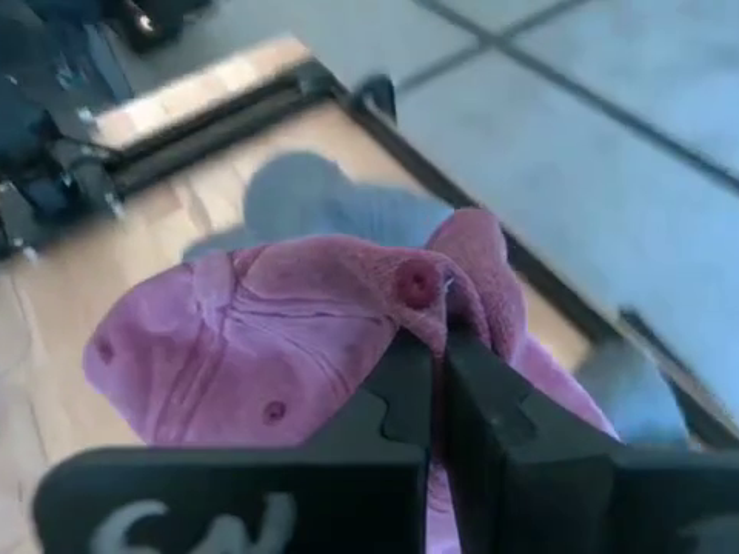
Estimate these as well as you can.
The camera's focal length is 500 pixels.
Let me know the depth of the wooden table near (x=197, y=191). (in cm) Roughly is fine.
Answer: 62 centimetres.
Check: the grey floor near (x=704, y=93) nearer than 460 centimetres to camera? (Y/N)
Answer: Y.
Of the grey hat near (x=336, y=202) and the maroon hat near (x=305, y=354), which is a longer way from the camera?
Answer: The grey hat.
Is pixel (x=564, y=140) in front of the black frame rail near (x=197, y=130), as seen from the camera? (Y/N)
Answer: N.
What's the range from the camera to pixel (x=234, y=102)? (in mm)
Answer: 679 millimetres.
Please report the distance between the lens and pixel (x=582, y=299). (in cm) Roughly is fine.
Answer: 46 centimetres.
